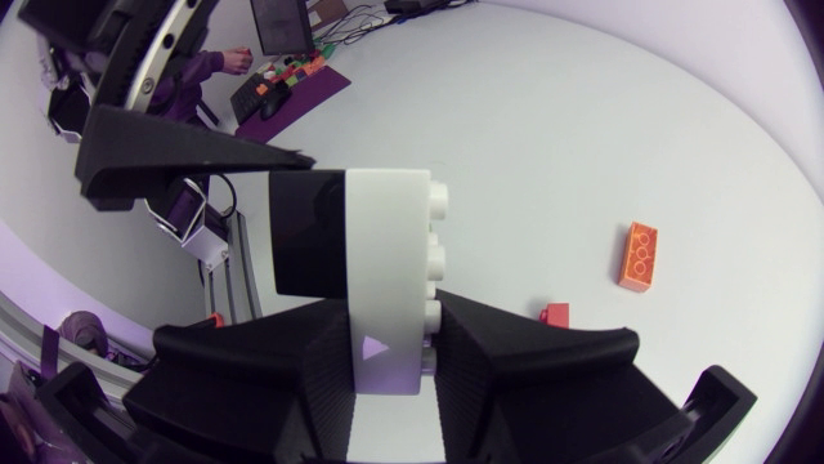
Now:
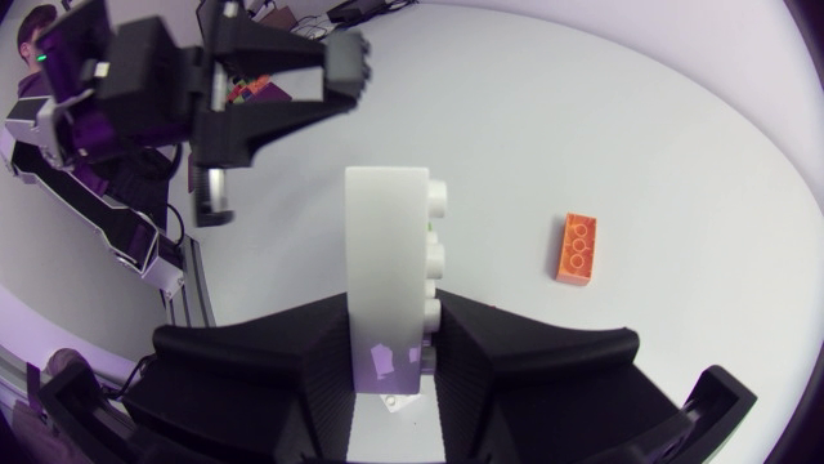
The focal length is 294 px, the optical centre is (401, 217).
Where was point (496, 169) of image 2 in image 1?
[566, 173]
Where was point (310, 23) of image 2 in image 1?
[366, 12]
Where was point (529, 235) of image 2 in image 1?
[596, 239]
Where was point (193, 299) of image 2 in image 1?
[237, 273]
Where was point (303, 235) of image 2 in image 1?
hidden
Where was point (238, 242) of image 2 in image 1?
hidden
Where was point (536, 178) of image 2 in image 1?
[603, 186]
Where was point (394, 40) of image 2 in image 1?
[458, 36]
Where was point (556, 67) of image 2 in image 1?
[619, 81]
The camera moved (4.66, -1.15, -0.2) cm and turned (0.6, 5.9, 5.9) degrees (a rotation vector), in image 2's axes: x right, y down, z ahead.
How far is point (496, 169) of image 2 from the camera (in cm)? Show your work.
Match in image 1: (566, 173)
Lens distortion: too large to triangulate
Estimated depth ≈ 32.7 cm
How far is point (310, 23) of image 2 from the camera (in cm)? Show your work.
Match in image 1: (366, 12)
Lens distortion: too large to triangulate
Estimated depth ≈ 108.2 cm
